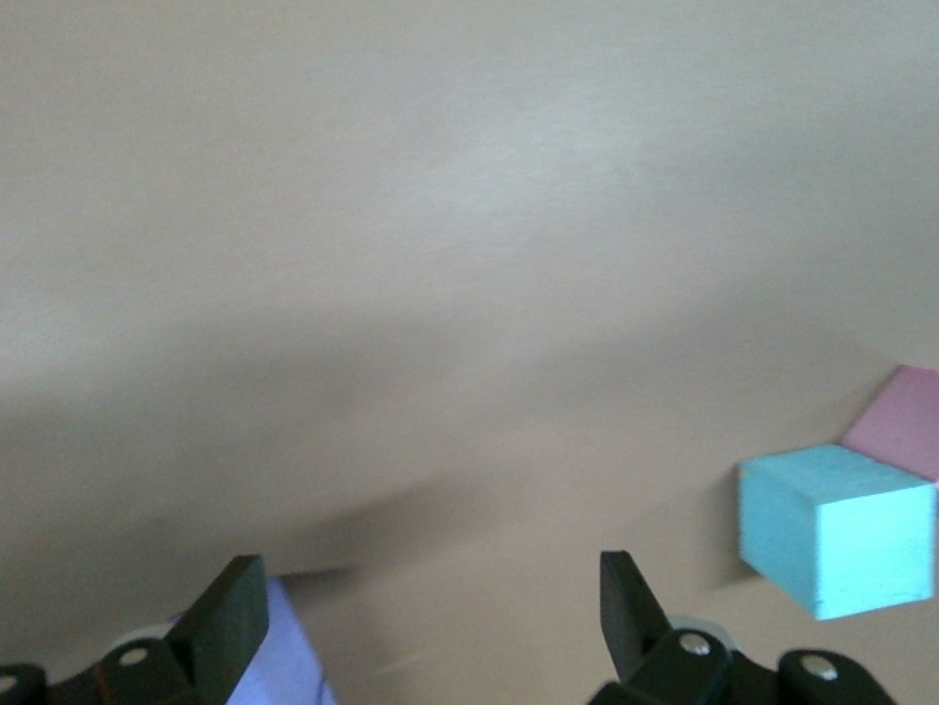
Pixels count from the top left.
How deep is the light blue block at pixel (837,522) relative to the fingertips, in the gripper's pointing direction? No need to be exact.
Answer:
4 in in the pointing direction.
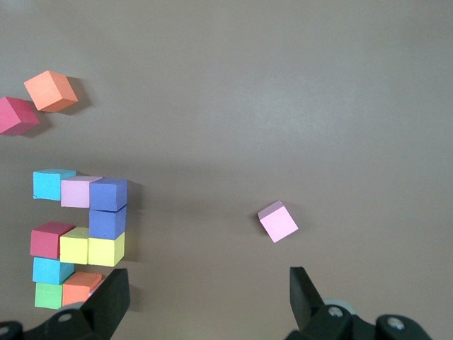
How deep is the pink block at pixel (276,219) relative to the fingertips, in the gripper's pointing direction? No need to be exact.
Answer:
16 in in the pointing direction.
